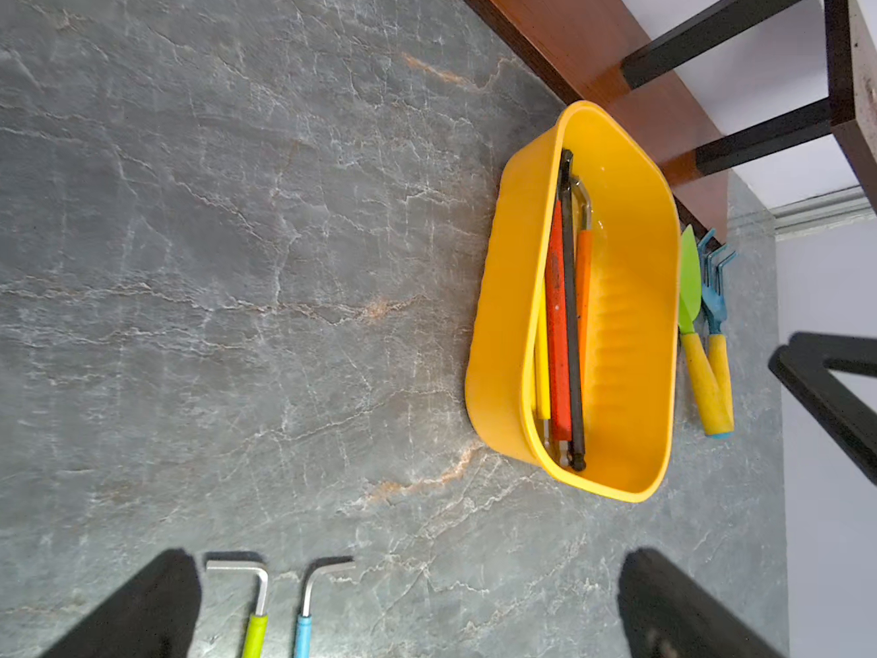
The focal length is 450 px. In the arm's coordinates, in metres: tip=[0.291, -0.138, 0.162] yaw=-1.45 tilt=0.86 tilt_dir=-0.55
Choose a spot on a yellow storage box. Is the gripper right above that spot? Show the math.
Yellow storage box: at (631, 343)
Where the gripper would land: (221, 478)
Error right in the image ≈ 0.298 m
Error up in the image ≈ 0.076 m
Image right, in the arm's axes = (cos(yaw), sin(yaw)) = (cos(-1.45), sin(-1.45)) = (0.121, -0.993)
Image up, in the arm's axes = (-sin(yaw), cos(yaw)) = (0.993, 0.121)
Move = error right × image right + error up × image up = 0.298 × (0.121, -0.993) + 0.076 × (0.993, 0.121) = (0.112, -0.287) m
New position = tip + move = (0.291, -0.138) + (0.112, -0.287) = (0.403, -0.425) m
Distance to move = √(0.112² + (-0.287)²) = 0.308 m
Lined up (within 0.02 m)? 0.308 ≥ 0.02, so no
